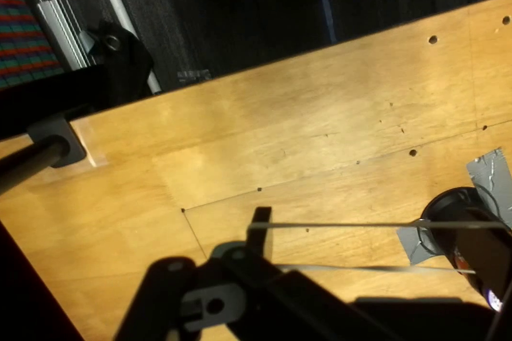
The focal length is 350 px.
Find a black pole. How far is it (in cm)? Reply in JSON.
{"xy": [19, 166], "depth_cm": 33.2}
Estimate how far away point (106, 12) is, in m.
1.084
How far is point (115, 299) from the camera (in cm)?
50.1
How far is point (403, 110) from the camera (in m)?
0.417
